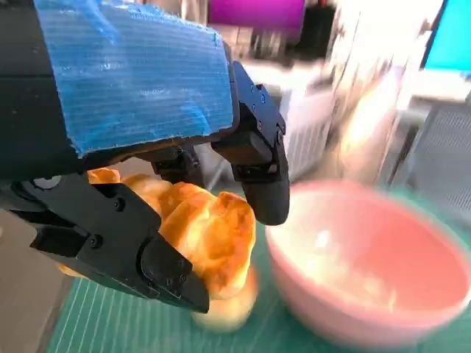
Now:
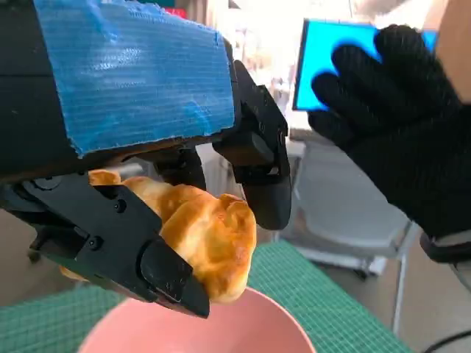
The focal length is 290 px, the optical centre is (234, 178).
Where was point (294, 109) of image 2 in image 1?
[421, 70]
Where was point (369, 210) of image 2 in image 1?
out of view
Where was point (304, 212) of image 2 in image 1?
[417, 181]
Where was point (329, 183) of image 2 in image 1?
[454, 152]
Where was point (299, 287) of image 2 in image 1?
hidden
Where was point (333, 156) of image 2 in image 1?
[466, 121]
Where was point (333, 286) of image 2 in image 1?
[461, 235]
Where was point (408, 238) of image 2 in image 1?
out of view
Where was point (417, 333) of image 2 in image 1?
out of view
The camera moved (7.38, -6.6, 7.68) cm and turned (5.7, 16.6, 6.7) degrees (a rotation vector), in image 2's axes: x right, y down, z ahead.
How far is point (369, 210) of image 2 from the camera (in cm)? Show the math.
Match in image 1: out of view, so can't triangulate
Estimated depth ≈ 101.0 cm
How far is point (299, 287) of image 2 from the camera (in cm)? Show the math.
Match in image 1: hidden, so can't triangulate
Estimated depth ≈ 45.4 cm
